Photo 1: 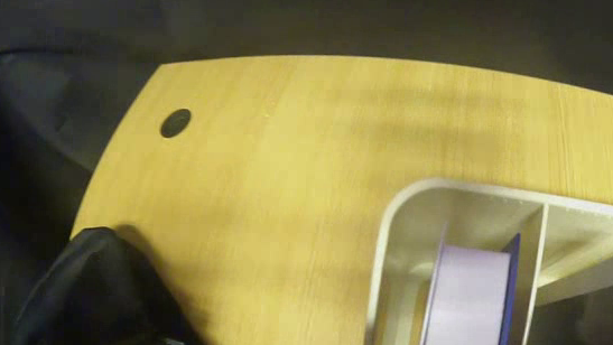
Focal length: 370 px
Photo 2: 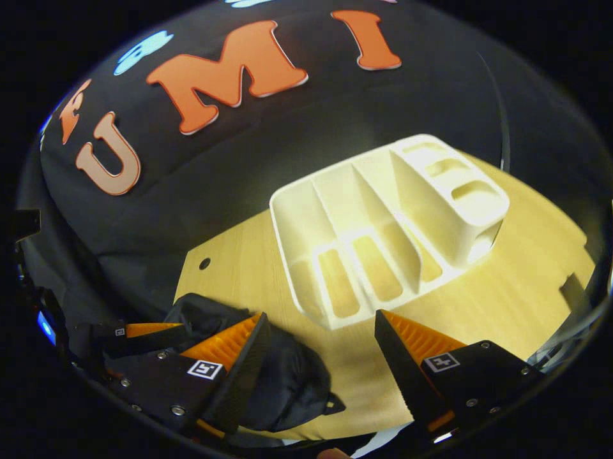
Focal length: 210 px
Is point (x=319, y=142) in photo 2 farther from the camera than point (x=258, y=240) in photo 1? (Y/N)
Y
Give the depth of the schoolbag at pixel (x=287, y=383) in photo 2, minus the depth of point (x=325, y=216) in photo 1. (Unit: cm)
-16.7 centimetres
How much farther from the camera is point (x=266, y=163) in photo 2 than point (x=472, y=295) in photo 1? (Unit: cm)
42.5 centimetres
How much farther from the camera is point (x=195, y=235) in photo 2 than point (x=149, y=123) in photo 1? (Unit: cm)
13.7 centimetres
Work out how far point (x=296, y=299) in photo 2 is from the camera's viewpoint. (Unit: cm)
22.0 centimetres
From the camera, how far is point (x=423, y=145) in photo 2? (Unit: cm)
29.7 centimetres
